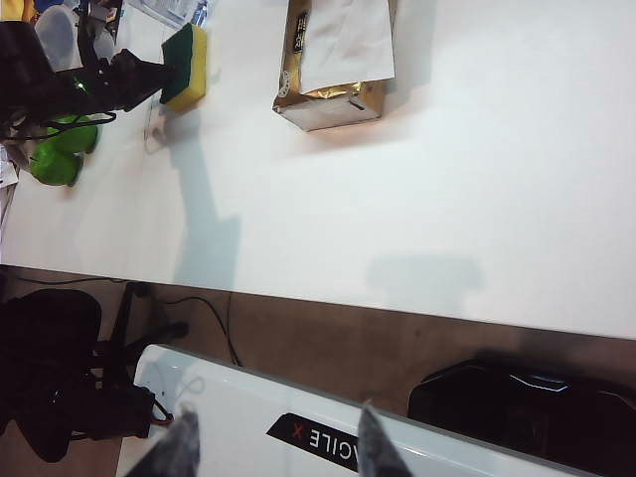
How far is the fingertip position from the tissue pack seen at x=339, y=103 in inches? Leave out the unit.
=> 13.8
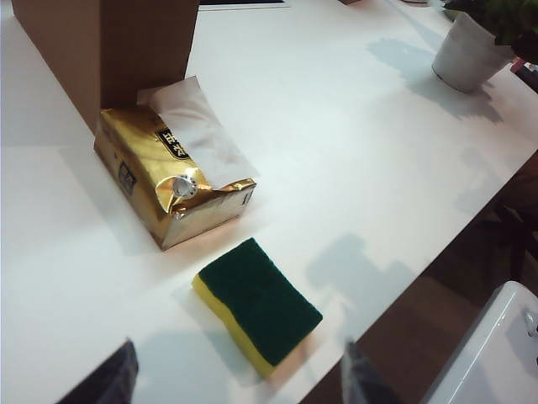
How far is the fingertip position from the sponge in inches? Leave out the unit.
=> 9.5
